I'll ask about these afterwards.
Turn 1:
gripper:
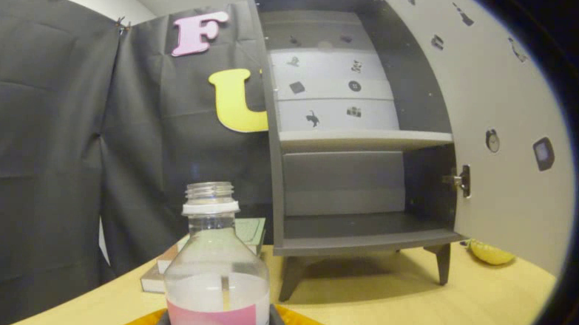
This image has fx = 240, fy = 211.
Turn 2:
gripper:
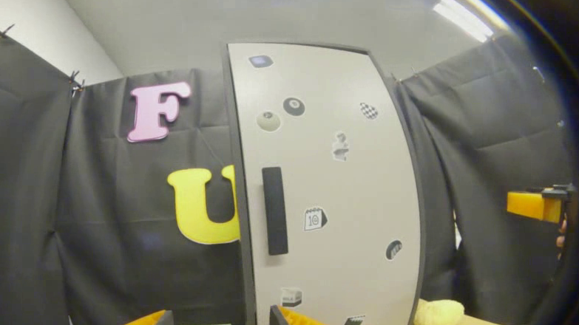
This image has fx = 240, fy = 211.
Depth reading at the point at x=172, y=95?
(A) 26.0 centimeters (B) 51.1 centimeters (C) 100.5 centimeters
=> C
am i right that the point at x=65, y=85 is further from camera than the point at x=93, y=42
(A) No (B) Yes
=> A
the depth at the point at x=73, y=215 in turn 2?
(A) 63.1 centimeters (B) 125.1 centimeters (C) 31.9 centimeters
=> A
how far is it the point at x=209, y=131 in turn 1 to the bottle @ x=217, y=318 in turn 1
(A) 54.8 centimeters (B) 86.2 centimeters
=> B
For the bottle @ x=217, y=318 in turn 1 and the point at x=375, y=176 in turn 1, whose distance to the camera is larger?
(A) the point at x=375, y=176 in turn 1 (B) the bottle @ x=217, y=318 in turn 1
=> A
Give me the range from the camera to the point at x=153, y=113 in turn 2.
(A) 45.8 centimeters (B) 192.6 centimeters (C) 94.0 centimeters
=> C
